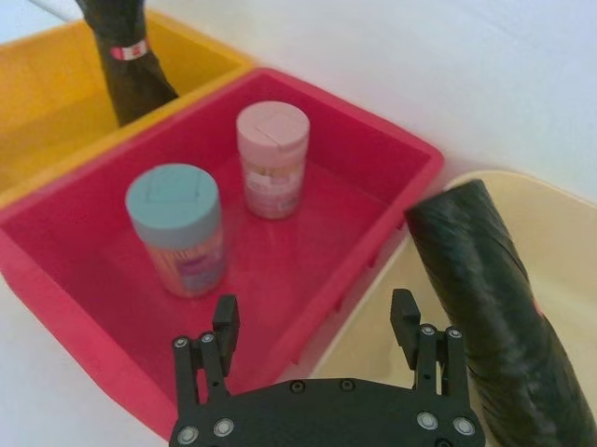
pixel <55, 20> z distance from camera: 18.6 in.
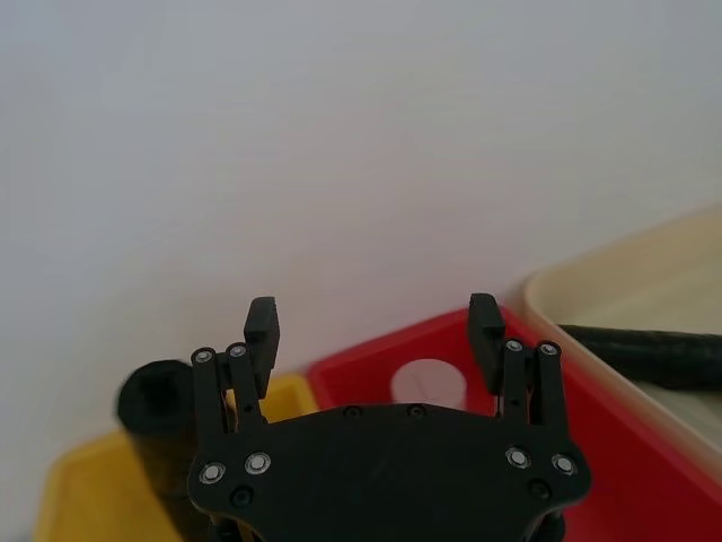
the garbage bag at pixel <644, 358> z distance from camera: 15.2 in.
